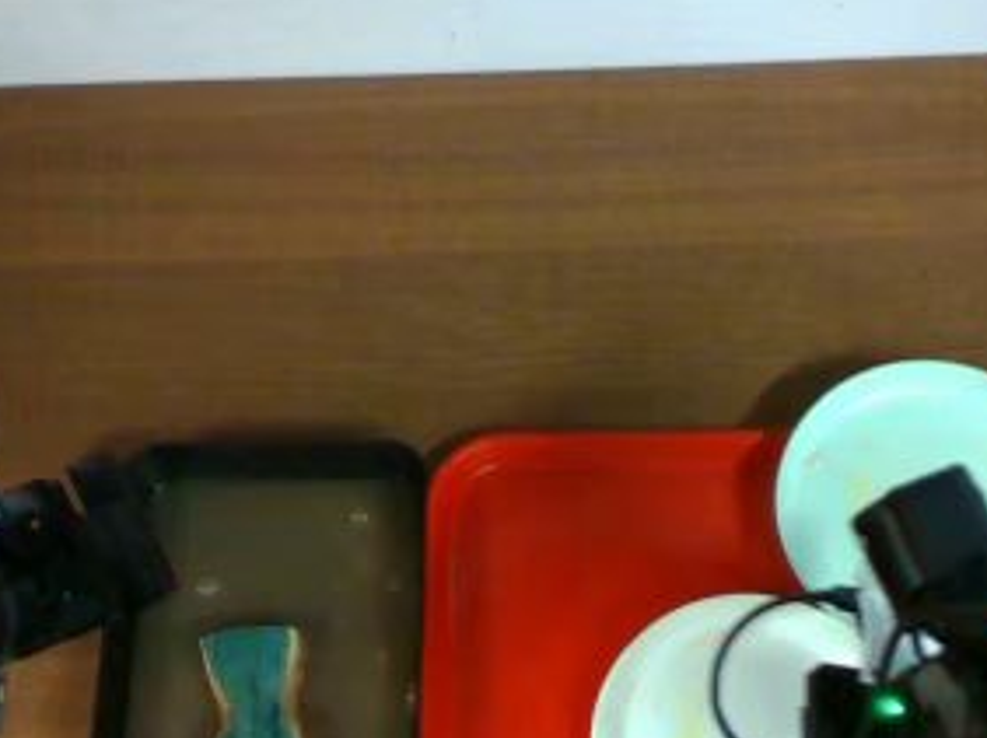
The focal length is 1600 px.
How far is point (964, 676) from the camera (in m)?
0.633
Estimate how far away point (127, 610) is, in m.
0.673
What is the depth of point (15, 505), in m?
0.645
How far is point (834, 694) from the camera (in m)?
0.789
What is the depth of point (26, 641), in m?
0.654
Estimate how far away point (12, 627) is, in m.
0.623
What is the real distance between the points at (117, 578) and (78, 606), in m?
0.024
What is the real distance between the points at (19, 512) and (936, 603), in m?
0.384
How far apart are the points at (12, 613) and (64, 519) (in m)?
0.047
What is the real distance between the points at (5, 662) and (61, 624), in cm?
2.9
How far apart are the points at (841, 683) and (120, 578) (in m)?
0.348
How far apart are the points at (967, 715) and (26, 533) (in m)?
0.385
